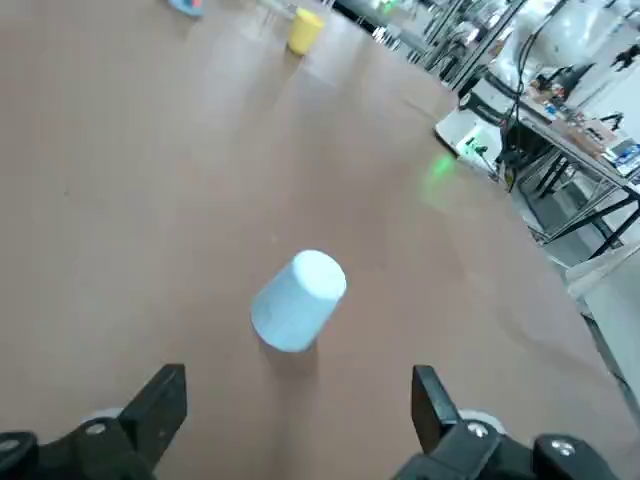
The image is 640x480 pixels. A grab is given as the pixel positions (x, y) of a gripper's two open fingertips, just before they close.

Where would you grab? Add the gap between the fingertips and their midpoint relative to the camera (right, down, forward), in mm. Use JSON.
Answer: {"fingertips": [[270, 266], [337, 322]], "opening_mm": 84, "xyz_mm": [-17, 47, 378]}

